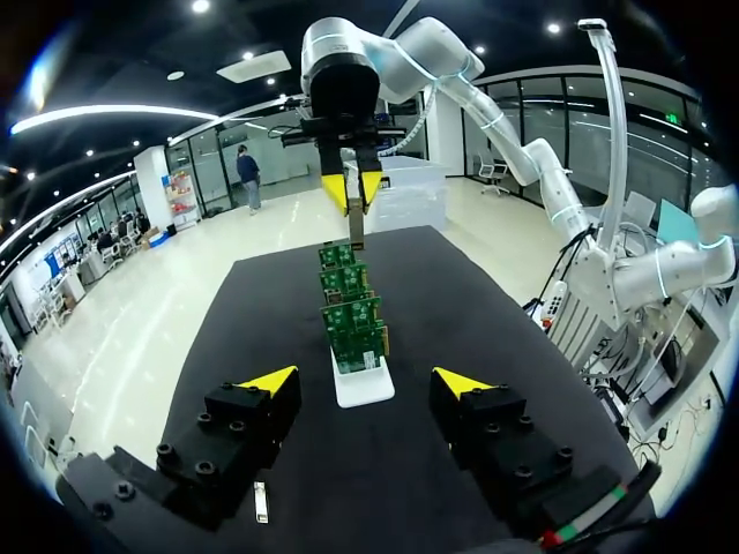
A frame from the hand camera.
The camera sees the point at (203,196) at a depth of 4703 mm.
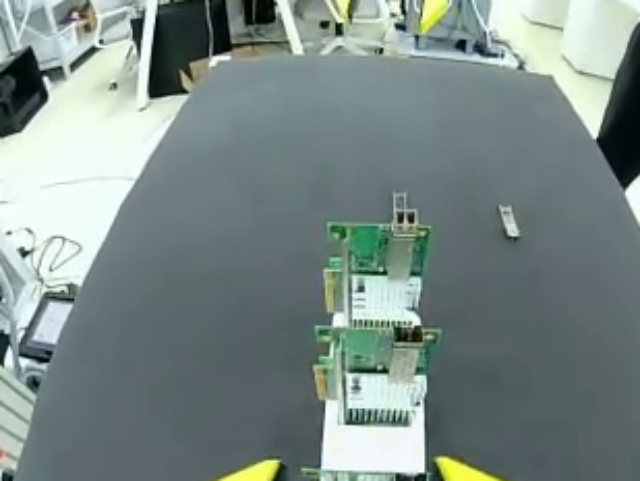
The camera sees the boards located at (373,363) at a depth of 234 mm.
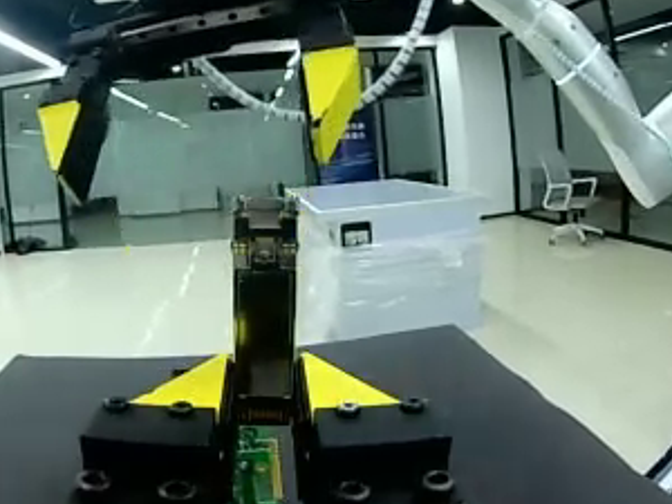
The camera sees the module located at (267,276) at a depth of 102 mm.
